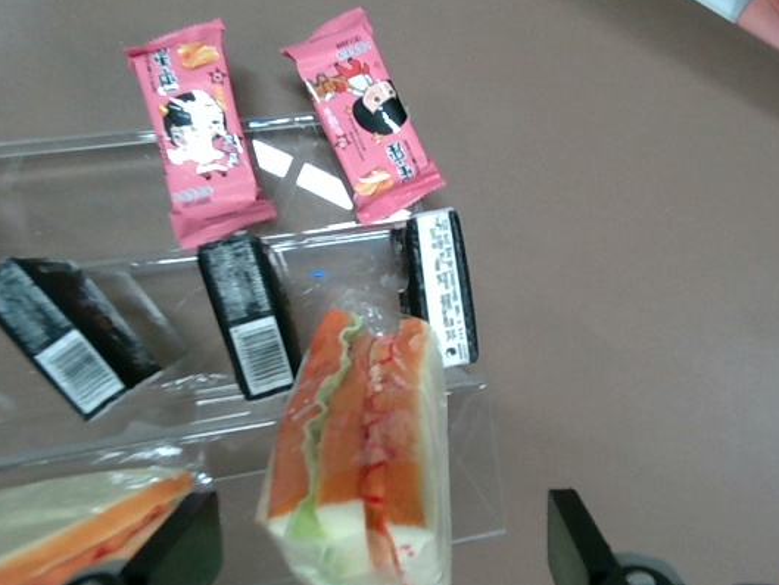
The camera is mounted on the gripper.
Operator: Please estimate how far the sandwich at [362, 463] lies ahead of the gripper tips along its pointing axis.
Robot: 0.010 metres in the pointing direction.
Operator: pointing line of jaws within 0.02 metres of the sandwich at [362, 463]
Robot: Yes.
